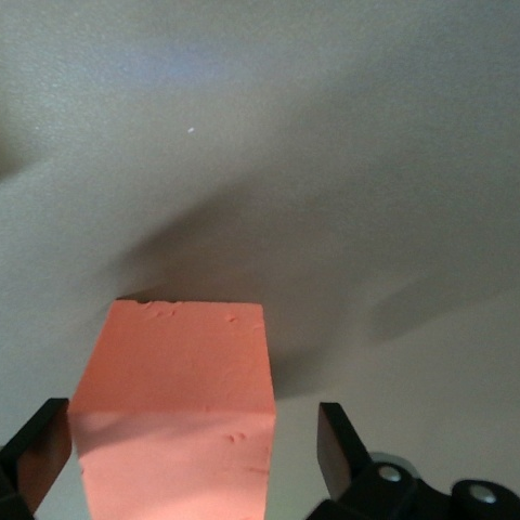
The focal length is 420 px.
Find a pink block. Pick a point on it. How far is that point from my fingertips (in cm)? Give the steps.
Where the fingertips would meet: pixel (194, 423), depth ≈ 16.4 cm
Pink block: pixel (172, 406), depth ≈ 12.4 cm
Forward = object depth - fingertip depth = 12.4 - 16.4 = -4.0 cm
Right of the fingertips ≈ -0.4 cm
Down from the fingertips ≈ -2.0 cm
Total distance = √(forward² + right² + down²) = √((-4.0)² + (-0.4)² + (-2.0)²) = 4.5 cm
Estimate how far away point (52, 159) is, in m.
0.146
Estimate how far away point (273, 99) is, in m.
0.136
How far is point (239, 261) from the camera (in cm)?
16.5
